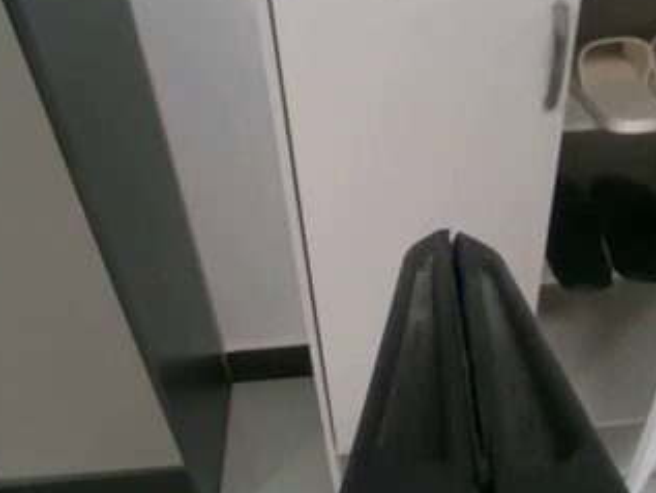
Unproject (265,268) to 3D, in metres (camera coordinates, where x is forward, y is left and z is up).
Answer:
(1.096, 0.095, -0.036)

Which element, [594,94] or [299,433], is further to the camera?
[299,433]

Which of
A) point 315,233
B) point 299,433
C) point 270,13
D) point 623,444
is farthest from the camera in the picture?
point 299,433

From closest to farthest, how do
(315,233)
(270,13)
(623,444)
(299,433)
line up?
(270,13) < (315,233) < (623,444) < (299,433)

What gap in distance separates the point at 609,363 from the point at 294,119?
2.139ft

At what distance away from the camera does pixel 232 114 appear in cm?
94.1

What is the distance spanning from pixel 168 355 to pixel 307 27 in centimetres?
48.6

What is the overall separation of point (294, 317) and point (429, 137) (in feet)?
1.925

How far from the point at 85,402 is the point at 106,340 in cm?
11.4

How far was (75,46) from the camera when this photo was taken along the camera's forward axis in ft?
2.198

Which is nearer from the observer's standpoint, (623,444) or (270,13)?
(270,13)

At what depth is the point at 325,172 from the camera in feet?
2.155

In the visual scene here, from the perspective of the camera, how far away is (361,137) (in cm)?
63.4

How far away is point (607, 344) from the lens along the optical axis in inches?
39.52

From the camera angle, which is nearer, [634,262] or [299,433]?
[634,262]

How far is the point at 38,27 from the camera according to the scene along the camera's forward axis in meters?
0.594

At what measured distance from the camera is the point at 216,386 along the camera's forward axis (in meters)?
1.120

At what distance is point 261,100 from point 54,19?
329 mm

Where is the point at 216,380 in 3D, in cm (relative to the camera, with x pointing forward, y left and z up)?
(112.4, 18.1, -22.3)

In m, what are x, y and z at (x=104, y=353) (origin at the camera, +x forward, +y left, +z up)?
(0.797, 0.254, -0.124)

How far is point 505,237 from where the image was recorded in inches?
27.58

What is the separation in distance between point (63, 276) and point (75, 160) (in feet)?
0.460

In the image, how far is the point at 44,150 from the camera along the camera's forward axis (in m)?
0.642
